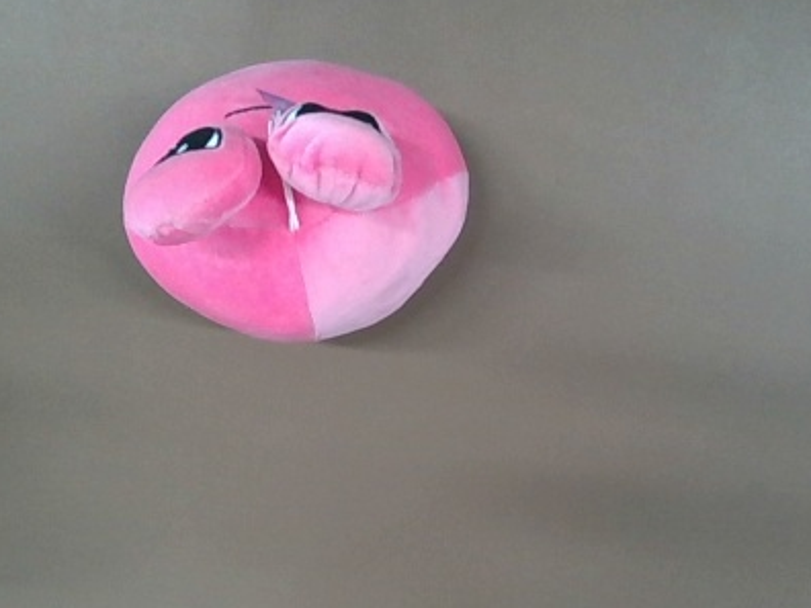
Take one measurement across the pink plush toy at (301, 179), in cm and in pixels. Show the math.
Real span ≈ 14.5 cm
Edge pixels: (250, 334), (339, 66)
Span in pixels = √((339 - 250)² + (334 - 66)²) = 282 px
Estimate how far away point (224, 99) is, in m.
0.378
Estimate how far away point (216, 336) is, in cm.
53.0
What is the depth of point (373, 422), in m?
0.549
